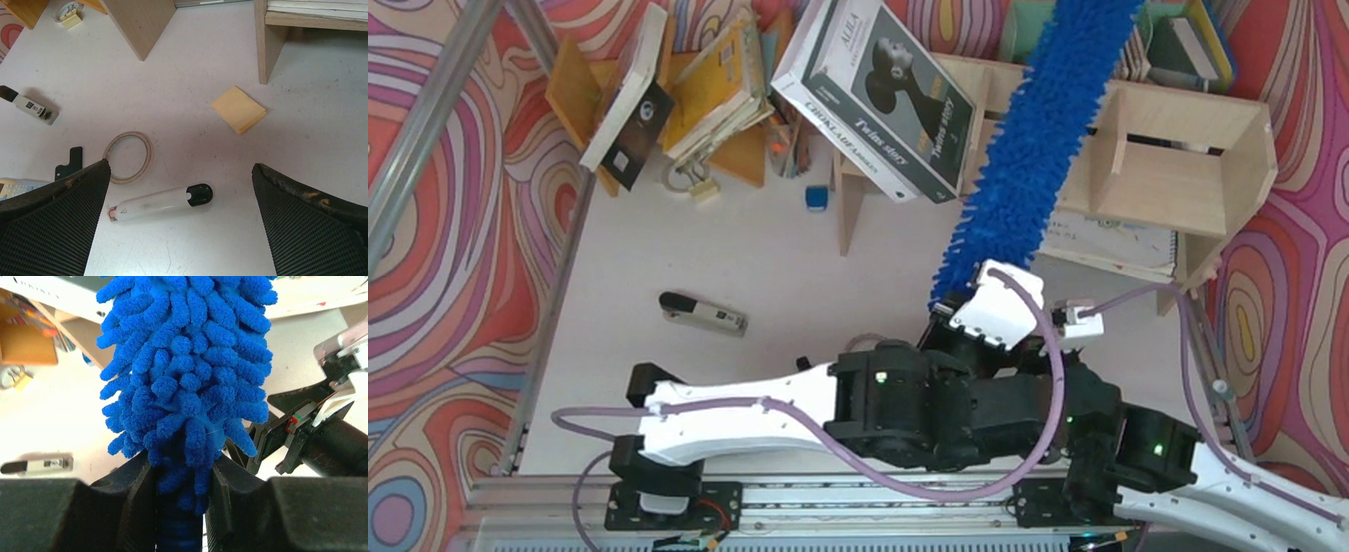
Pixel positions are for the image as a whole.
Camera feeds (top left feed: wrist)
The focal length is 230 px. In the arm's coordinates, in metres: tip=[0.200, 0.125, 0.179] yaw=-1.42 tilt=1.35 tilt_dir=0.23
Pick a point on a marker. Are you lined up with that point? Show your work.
Marker: pixel (161, 202)
Where the gripper would land, going straight down: (225, 210)
Offset right in the picture ≈ -0.085 m
Offset up in the picture ≈ 0.012 m
Picture right, in the arm's axes = (cos(yaw), sin(yaw)) = (cos(-1.42), sin(-1.42)) = (0.150, -0.989)
Picture up, in the arm's axes = (-sin(yaw), cos(yaw)) = (0.989, 0.150)
Move = offset right · picture right + offset up · picture up = -0.085 · (0.150, -0.989) + 0.012 · (0.989, 0.150) = (-0.001, 0.086) m
Goal = tip + move = (0.200, 0.125) + (-0.001, 0.086) = (0.199, 0.211) m
Distance to move = √((-0.001)² + 0.086²) = 0.086 m
Lined up (within 0.02 m)? 0.086 ≥ 0.02, so no
